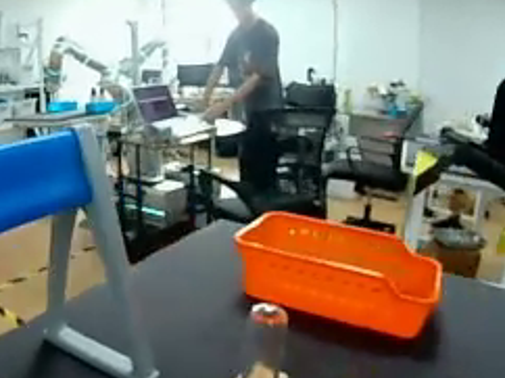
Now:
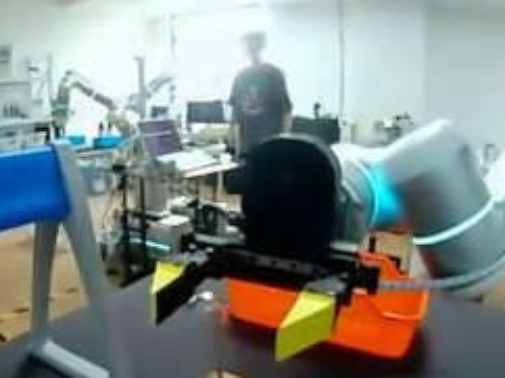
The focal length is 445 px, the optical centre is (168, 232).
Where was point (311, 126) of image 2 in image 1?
[307, 92]
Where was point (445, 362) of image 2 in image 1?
[458, 345]
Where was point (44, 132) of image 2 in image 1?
[35, 98]
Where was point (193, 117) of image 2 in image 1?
[184, 81]
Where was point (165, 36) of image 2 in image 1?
[156, 0]
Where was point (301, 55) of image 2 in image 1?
[294, 20]
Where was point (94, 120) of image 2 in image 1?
[86, 85]
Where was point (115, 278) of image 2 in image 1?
hidden
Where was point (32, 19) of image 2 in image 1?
out of view
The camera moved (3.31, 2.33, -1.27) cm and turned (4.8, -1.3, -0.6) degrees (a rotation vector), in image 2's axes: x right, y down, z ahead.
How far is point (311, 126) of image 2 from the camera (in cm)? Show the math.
Same point in image 1: (307, 92)
Lens distortion: too large to triangulate
Depth by eye ≈ 260.5 cm
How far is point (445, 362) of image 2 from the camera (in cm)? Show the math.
Same point in image 1: (458, 345)
Lens distortion: too large to triangulate
Depth by eye ≈ 48.8 cm
